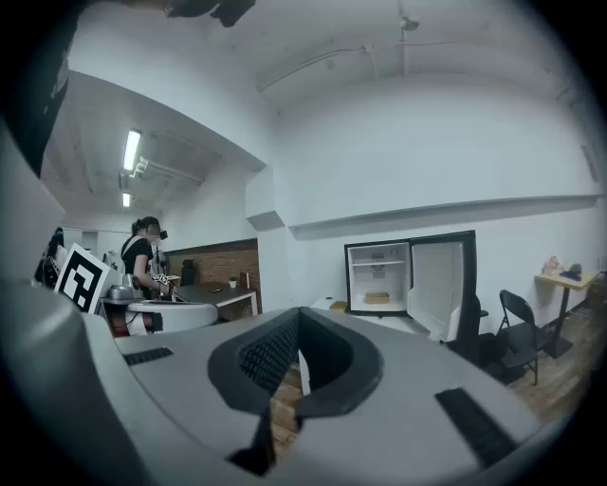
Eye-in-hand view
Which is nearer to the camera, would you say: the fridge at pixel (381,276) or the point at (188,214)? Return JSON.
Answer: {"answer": "fridge at pixel (381,276)"}
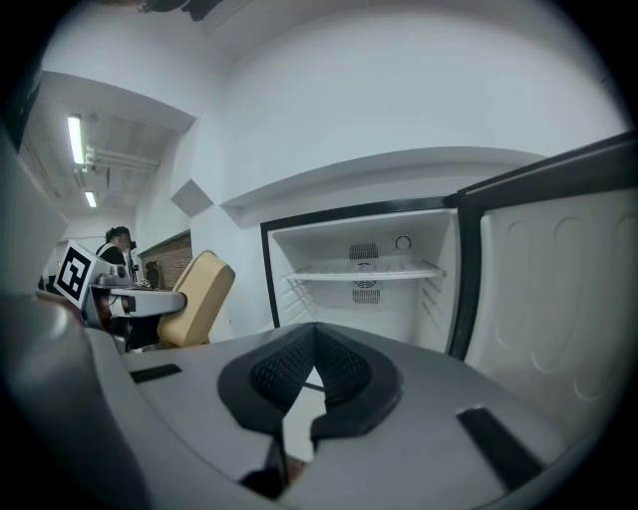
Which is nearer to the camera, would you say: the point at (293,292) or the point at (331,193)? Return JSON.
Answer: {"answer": "point at (293,292)"}
